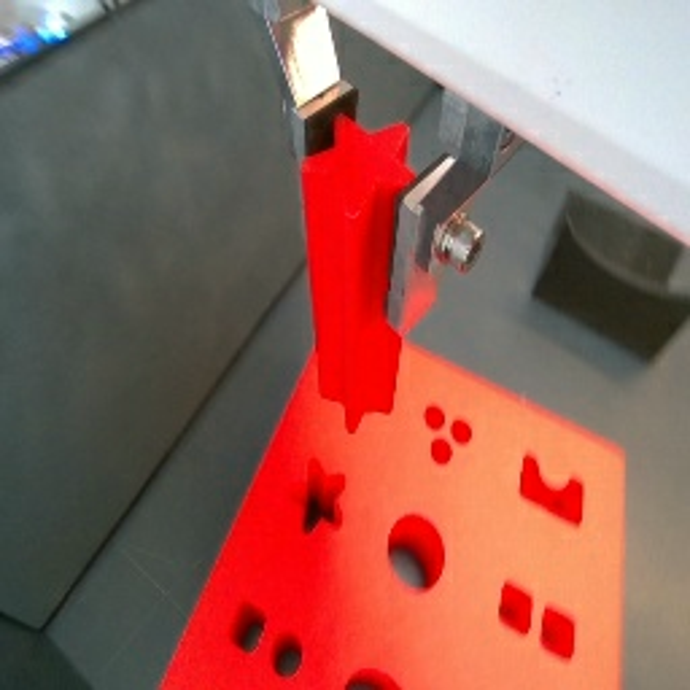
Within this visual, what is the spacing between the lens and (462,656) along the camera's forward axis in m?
0.236

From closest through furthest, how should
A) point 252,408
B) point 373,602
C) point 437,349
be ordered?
1. point 373,602
2. point 252,408
3. point 437,349

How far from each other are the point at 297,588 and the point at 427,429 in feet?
0.390

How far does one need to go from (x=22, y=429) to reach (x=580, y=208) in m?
0.523

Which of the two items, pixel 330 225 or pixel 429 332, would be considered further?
pixel 429 332

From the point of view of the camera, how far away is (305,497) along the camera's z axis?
0.281 meters

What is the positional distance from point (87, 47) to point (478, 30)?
1.087 feet

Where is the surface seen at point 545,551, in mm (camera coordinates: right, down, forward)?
(132, 96, 264)

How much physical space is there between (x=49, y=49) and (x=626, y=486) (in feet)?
1.639

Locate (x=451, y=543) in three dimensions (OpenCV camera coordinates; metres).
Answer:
(0.072, 0.092, 0.264)

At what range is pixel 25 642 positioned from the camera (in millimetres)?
252

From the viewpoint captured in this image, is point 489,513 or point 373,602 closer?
point 373,602

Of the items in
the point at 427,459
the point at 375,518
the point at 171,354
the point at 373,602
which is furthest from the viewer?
the point at 171,354

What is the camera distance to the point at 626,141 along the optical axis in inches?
2.40

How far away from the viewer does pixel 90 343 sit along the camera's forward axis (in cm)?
29.5

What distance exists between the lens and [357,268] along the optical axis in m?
0.124

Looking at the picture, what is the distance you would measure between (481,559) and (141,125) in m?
0.337

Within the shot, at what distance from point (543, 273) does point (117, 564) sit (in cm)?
41.1

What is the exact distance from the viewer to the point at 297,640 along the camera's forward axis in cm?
23.7

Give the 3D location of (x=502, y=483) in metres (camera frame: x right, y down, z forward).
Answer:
(0.112, 0.069, 0.284)

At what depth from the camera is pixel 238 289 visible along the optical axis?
1.232ft

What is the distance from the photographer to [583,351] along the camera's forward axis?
0.402 meters

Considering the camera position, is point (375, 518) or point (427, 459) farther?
point (427, 459)
